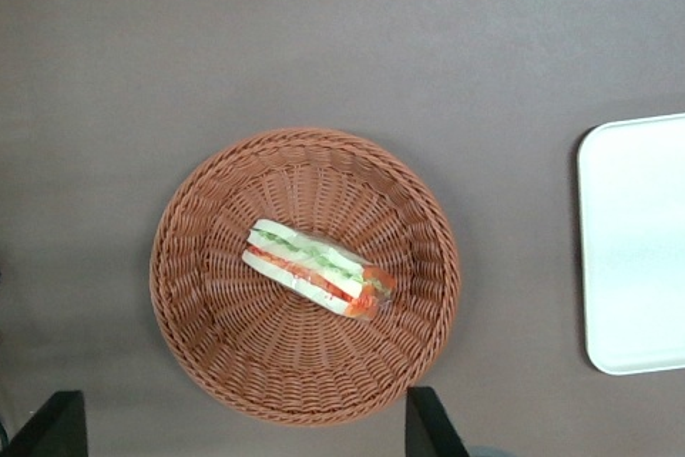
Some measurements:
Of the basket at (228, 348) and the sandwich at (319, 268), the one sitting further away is the basket.
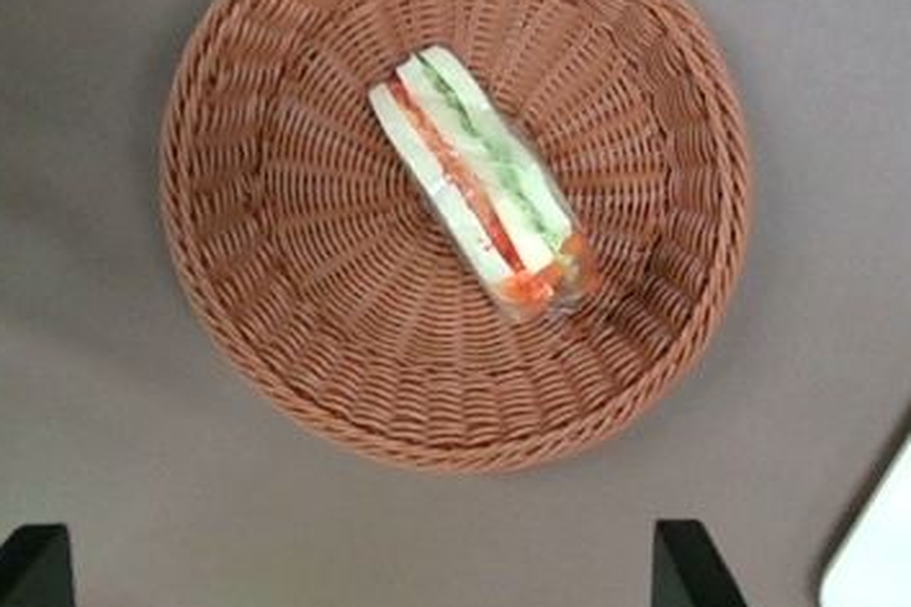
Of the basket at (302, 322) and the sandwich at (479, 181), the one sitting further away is the basket.
